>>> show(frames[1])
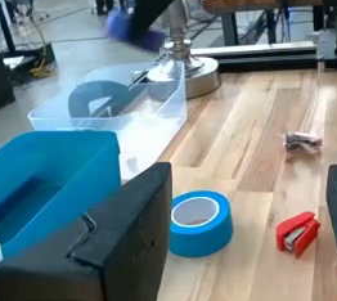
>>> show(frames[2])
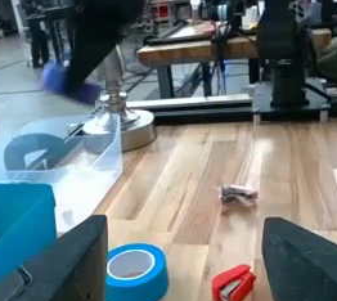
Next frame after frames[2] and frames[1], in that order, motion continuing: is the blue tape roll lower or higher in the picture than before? Higher
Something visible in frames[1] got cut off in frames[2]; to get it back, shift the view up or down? Down
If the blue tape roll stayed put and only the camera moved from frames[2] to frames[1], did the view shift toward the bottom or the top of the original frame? The bottom
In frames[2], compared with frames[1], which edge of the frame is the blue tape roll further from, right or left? Right
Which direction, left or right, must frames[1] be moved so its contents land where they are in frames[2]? Left
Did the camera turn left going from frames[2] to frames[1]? Yes
